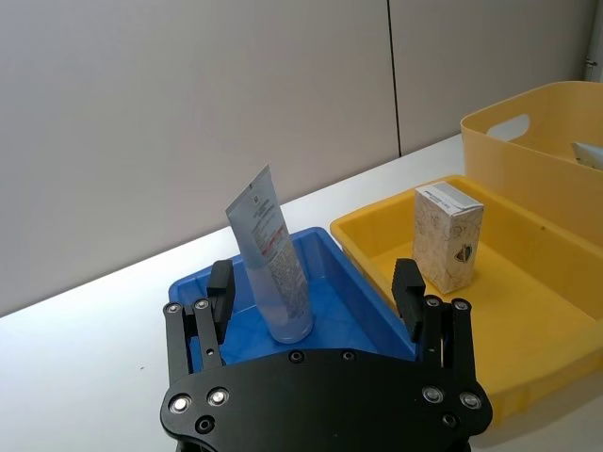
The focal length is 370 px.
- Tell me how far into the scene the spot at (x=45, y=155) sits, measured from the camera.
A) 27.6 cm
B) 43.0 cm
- B
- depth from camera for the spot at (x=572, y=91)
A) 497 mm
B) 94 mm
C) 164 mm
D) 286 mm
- A
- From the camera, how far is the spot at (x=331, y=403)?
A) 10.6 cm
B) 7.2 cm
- A
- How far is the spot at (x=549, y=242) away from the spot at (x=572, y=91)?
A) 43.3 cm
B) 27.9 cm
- B
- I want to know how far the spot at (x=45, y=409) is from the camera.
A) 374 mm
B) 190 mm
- A
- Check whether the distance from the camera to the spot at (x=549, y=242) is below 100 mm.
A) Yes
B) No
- B
